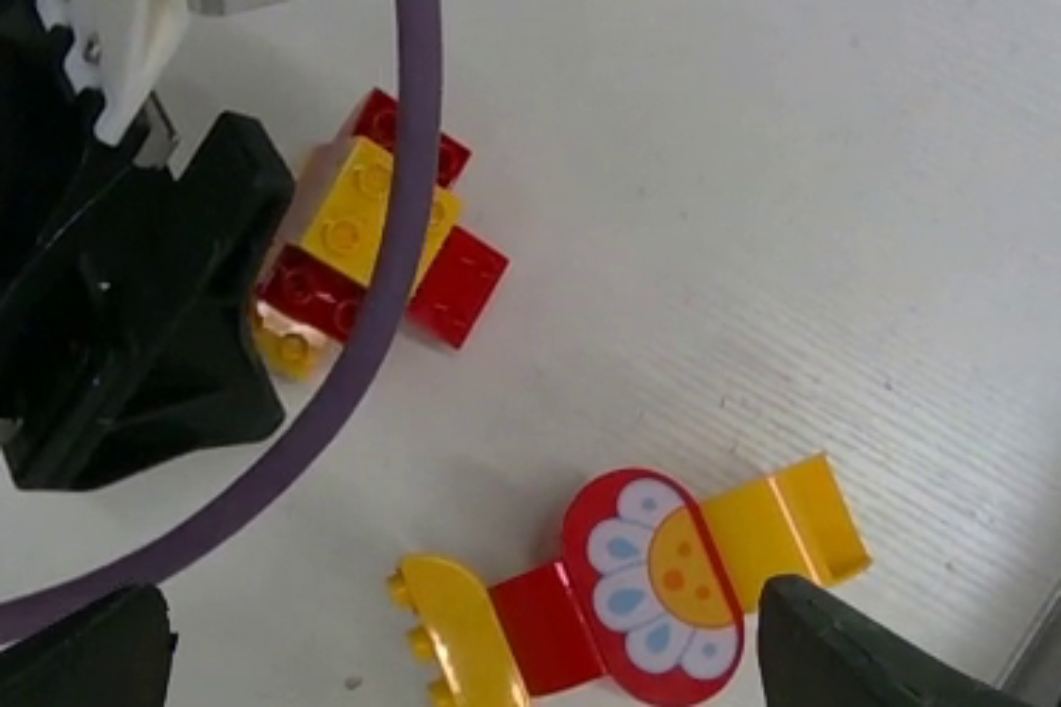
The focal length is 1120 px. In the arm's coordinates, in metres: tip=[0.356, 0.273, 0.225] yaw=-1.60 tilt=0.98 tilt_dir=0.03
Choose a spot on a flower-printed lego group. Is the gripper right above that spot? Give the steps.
Flower-printed lego group: at (623, 595)
Where the gripper would land: (533, 594)
Error right in the picture ≈ 0.023 m
Error up in the picture ≈ 0.000 m
Picture right, in the arm's axes = (cos(yaw), sin(yaw)) = (cos(-1.60), sin(-1.60)) = (-0.029, -1.000)
Picture up, in the arm's axes = (-sin(yaw), cos(yaw)) = (1.000, -0.029)
Move = error right * picture right + error up * picture up = 0.023 * (-0.029, -1.000) + 0.000 * (1.000, -0.029) = (-0.001, -0.023) m
Goal = tip + move = (0.356, 0.273) + (-0.001, -0.023) = (0.355, 0.250) m
Length of the move = sqrt((-0.001)^2 + (-0.023)^2) = 0.023 m
Lined up (within 0.02 m)? 0.023 >= 0.02, so no
